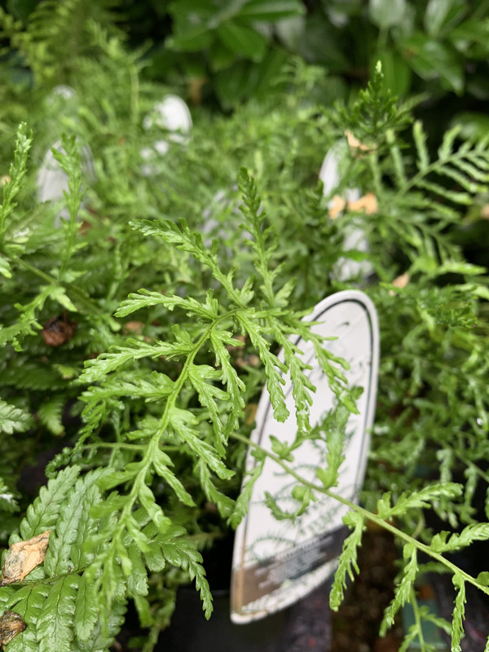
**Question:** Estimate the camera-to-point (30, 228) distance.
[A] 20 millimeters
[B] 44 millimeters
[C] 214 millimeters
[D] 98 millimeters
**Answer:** [C]

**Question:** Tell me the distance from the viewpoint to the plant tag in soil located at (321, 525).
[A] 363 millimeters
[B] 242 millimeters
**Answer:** [B]

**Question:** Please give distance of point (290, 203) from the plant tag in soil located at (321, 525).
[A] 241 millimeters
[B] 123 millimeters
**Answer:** [B]

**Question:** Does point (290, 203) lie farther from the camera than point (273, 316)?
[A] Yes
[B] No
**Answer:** [A]

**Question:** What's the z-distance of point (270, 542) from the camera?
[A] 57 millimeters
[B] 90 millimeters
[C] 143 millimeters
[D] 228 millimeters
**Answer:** [D]

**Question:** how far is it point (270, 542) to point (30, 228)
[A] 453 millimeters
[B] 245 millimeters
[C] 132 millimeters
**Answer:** [C]

